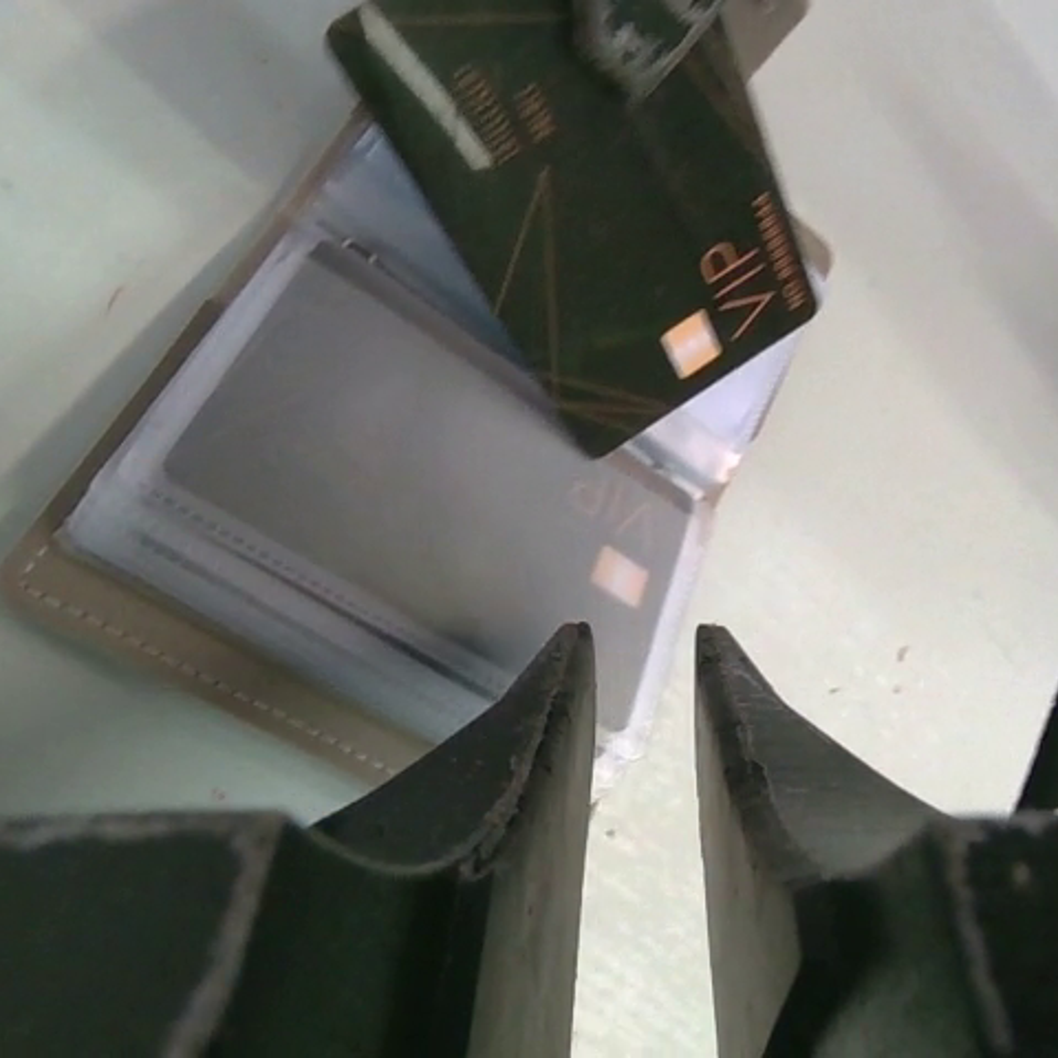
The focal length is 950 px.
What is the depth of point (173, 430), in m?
0.138
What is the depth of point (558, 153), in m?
0.141
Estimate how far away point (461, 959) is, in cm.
5.1
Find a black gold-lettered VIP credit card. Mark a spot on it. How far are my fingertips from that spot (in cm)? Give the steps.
Where the fingertips would meet: at (643, 645), depth ≈ 14.9 cm
Black gold-lettered VIP credit card: at (605, 199), depth ≈ 14.8 cm
Ahead = object depth - fingertip depth = 14.8 - 14.9 = -0.1 cm
Right of the fingertips ≈ -0.6 cm
Down from the fingertips ≈ -7.0 cm
Total distance = √(ahead² + right² + down²) = √((-0.1)² + (-0.6)² + (-7.0)²) = 7.0 cm
